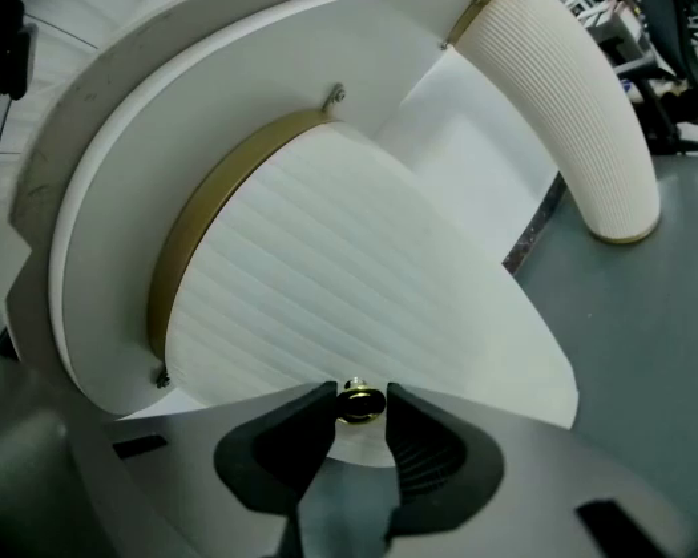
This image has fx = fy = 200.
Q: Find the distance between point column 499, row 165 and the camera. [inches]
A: about 21.7in
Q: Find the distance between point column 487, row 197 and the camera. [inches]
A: about 22.9in
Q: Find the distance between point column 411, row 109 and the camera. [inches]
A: about 20.1in
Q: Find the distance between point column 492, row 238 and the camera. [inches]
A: about 24.3in
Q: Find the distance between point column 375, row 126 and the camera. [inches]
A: about 20.0in
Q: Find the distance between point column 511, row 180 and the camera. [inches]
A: about 22.2in
